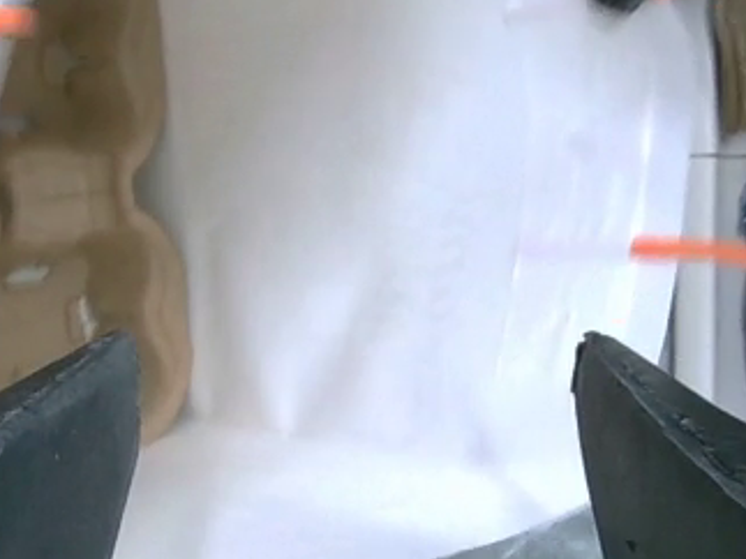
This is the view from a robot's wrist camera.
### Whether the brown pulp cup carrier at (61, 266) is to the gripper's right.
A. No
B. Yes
A

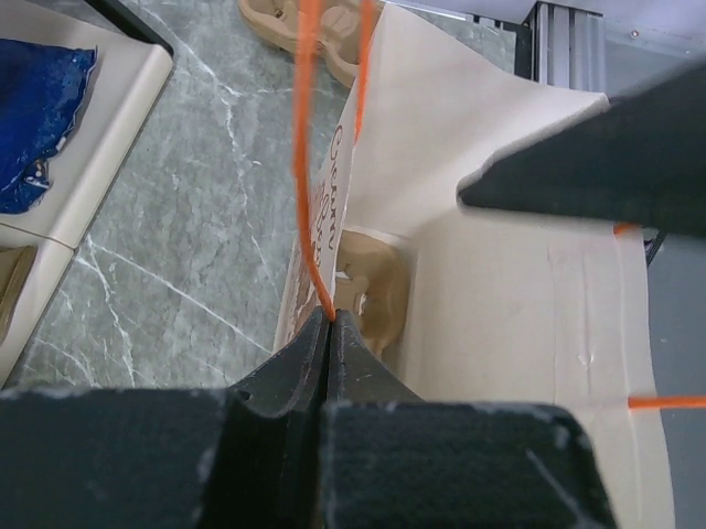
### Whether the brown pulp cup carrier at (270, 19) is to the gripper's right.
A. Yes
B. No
B

